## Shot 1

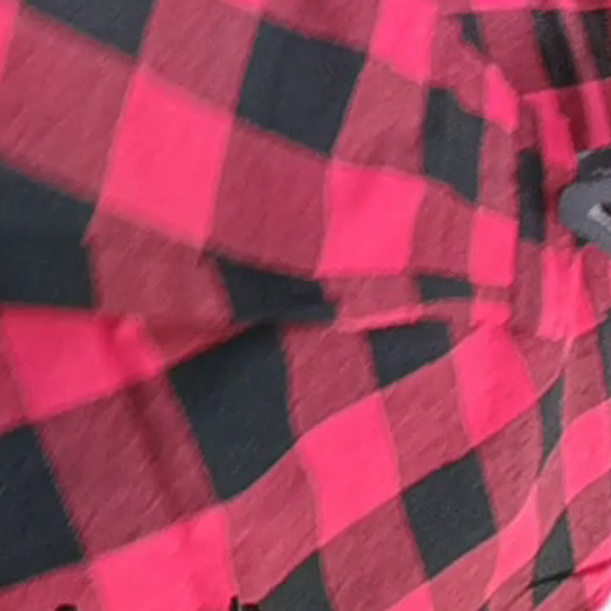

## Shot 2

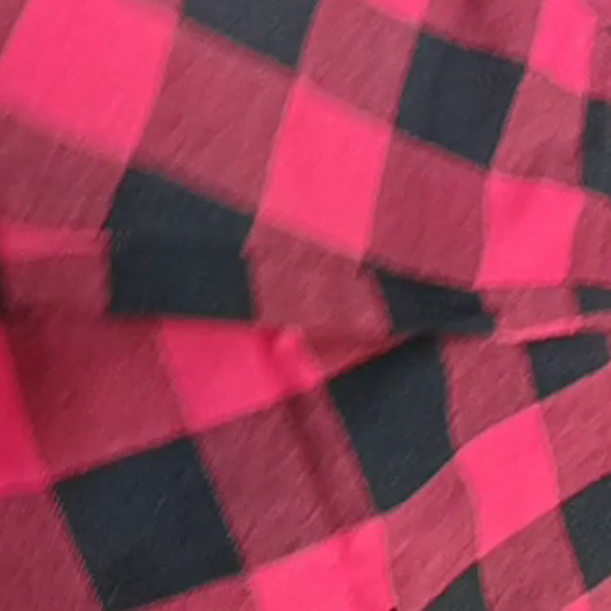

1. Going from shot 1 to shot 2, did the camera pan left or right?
Left.
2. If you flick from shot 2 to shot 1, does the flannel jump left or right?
Left.
